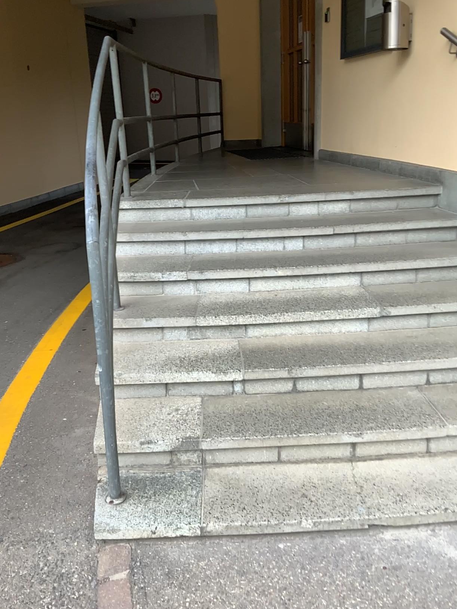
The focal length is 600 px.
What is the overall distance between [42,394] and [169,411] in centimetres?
99

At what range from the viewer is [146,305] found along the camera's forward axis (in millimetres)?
3048

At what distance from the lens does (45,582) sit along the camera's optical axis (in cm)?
200

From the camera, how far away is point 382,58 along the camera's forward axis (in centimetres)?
439

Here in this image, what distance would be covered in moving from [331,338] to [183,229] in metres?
1.17

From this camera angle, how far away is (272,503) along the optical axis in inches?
86.2

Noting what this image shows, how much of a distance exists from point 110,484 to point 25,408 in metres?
1.08

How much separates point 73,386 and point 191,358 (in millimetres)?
887

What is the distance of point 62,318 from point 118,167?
4.30ft

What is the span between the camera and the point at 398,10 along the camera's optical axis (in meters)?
4.04

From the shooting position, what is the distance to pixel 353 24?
4.73 metres

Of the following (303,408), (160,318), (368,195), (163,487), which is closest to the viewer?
(163,487)

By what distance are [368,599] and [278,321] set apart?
137 centimetres

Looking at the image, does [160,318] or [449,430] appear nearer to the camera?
[449,430]

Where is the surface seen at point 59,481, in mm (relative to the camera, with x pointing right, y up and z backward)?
(-700, -733, -2504)

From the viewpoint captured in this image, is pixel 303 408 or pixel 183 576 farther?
pixel 303 408

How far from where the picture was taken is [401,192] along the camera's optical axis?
393 cm

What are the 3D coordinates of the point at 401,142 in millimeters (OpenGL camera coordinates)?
(1242, 1163, -4226)

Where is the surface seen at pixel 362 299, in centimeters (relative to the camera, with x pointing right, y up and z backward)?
(69, 3, -305)

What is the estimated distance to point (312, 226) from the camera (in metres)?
3.53

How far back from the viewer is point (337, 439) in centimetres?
240

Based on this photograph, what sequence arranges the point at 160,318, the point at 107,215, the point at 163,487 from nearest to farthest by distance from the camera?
the point at 163,487 < the point at 160,318 < the point at 107,215

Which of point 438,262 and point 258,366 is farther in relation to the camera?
point 438,262
